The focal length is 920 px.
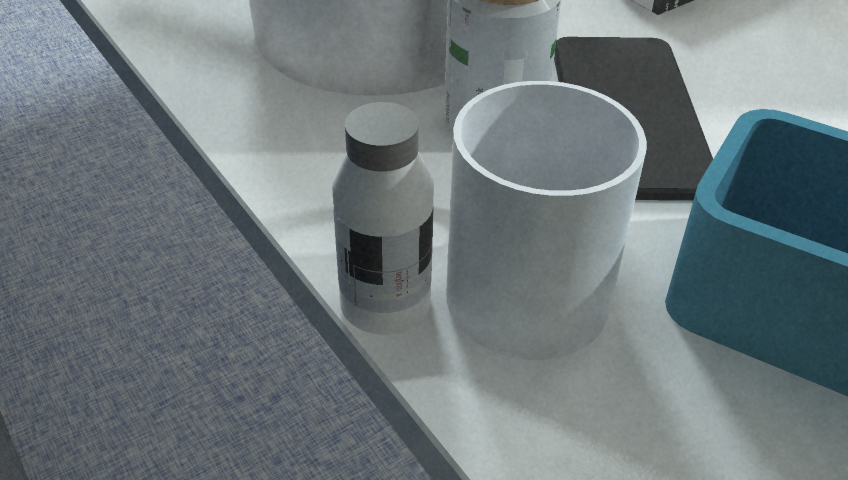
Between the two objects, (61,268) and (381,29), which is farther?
(61,268)

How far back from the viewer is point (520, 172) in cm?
44.1

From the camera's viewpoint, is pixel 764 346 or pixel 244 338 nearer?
pixel 764 346

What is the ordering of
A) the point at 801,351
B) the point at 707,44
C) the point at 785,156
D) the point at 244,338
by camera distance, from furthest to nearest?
the point at 244,338 > the point at 707,44 > the point at 785,156 > the point at 801,351

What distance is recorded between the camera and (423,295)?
1.389 ft

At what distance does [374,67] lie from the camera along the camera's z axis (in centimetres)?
55.7

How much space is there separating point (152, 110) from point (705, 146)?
0.341 m

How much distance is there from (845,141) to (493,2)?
18.3 cm

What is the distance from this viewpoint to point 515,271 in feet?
1.255

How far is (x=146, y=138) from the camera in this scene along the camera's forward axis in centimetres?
188.1

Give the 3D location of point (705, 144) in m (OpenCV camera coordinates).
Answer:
(0.161, -0.055, 0.526)

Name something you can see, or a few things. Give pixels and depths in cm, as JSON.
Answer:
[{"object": "bottle", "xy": [383, 221], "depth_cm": 37.9}]

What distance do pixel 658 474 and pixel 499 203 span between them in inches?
5.07

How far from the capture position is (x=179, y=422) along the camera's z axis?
1369mm

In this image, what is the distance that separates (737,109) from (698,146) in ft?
0.203

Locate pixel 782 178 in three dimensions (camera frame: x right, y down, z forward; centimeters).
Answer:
(17.9, -3.1, 45.8)

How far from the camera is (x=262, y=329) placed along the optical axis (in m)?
1.506

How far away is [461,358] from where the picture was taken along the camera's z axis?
41.8cm
